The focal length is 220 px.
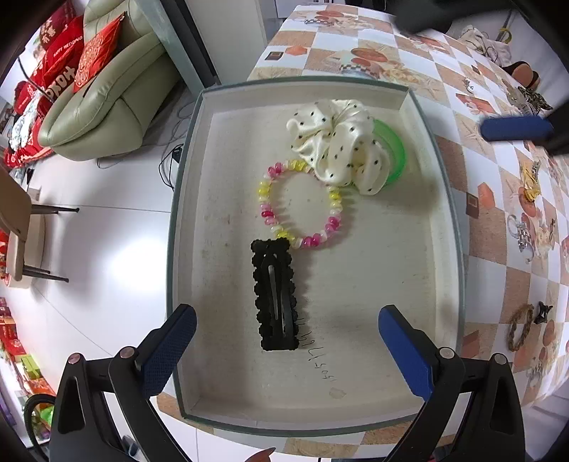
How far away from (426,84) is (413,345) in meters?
0.319

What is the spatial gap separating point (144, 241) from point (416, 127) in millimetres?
993

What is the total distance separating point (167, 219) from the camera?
81.5cm

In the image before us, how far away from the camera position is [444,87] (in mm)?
192

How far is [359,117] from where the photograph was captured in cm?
13.8

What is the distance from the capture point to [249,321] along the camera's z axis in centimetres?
15.8

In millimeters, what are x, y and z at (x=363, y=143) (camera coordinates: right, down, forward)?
(41, -54, 105)

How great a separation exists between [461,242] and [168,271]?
0.214m

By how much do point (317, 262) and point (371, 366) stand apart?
0.314 feet

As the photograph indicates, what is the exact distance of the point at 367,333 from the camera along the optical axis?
14.9 centimetres

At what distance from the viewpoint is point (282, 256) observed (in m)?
0.153

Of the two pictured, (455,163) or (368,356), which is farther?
(455,163)

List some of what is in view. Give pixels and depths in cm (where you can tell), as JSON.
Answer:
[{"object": "sofa", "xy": [117, 89]}, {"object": "green bangle", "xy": [393, 149]}, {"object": "pink-and-yellow coil hair tie", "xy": [301, 204]}, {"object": "braided brown band", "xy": [520, 327]}, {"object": "checkered tablecloth", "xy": [491, 199]}, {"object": "cream dotted scrunchie", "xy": [338, 144], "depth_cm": 11.6}]

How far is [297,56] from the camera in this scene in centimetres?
21.5

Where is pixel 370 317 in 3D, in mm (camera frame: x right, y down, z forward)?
(63, 57, 151)

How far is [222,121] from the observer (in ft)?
0.645

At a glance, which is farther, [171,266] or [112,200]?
[112,200]
